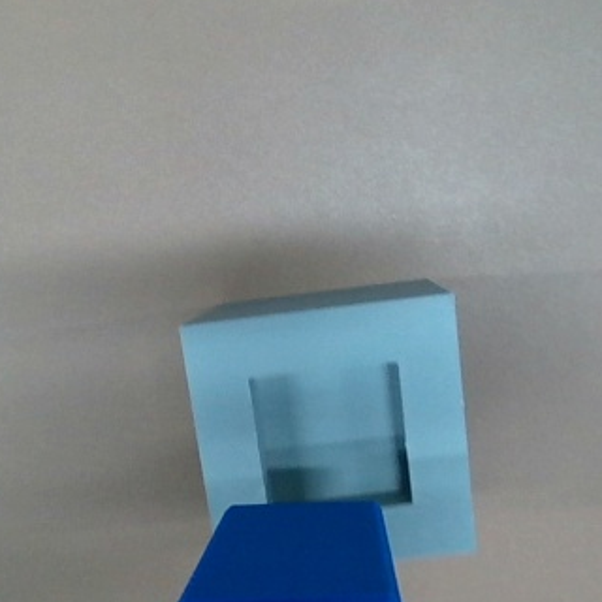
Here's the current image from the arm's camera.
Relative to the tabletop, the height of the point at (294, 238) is 0.0 centimetres.
